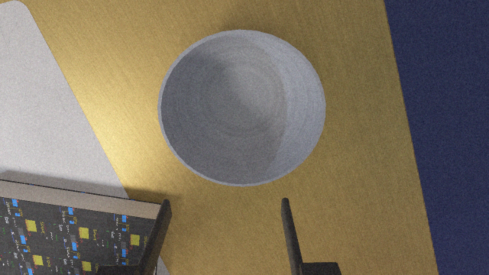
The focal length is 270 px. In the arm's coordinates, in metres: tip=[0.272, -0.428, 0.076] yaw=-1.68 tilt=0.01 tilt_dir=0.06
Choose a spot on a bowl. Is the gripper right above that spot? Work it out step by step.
Bowl: at (241, 108)
Going straight down, the gripper lands at: (234, 99)
Gap right in the image ≈ 0.007 m
Gap up in the image ≈ -0.010 m
Image right, in the arm's axes = (cos(yaw), sin(yaw)) = (cos(-1.68), sin(-1.68)) = (-0.109, -0.994)
Image up, in the arm's axes = (-sin(yaw), cos(yaw)) = (0.994, -0.109)
Move = gap right · image right + gap up · image up = 0.007 · (-0.109, -0.994) + (-0.010) · (0.994, -0.109) = (-0.011, -0.006) m
New position = tip + move = (0.272, -0.428) + (-0.011, -0.006) = (0.261, -0.434) m
Distance to move = √((-0.011)² + (-0.006)²) = 0.013 m
Lined up (within 0.02 m)? 0.013 < 0.02, so yes
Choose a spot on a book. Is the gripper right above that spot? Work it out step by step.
Book: at (69, 230)
Going straight down, the gripper lands at: (234, 99)
Gap right in the image ≈ -0.214 m
Gap up in the image ≈ -0.163 m
Image right, in the arm's axes = (cos(yaw), sin(yaw)) = (cos(-1.68), sin(-1.68)) = (-0.109, -0.994)
Image up, in the arm's axes = (-sin(yaw), cos(yaw)) = (0.994, -0.109)
Move = gap right · image right + gap up · image up = -0.214 · (-0.109, -0.994) + (-0.163) · (0.994, -0.109) = (-0.139, 0.230) m
New position = tip + move = (0.272, -0.428) + (-0.139, 0.230) = (0.133, -0.198) m
Distance to move = √((-0.139)² + 0.230²) = 0.269 m
Lined up (within 0.02 m)? 0.269 ≥ 0.02, so no
